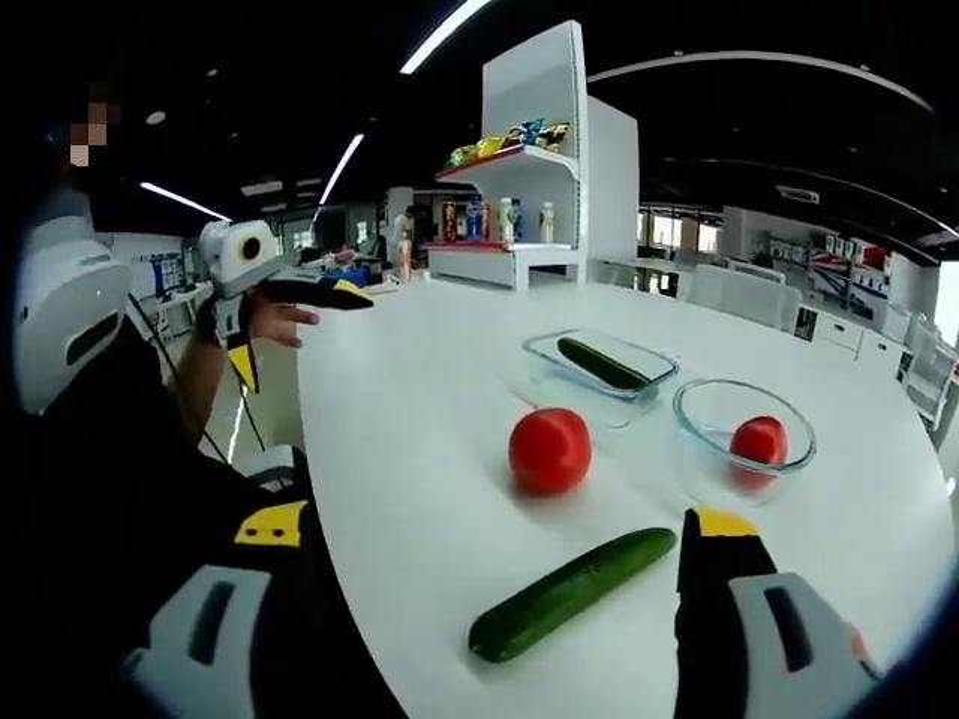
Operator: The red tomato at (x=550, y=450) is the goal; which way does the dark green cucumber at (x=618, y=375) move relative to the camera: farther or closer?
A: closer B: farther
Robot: A
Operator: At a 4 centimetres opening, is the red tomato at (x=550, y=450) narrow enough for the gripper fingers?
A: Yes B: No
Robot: B
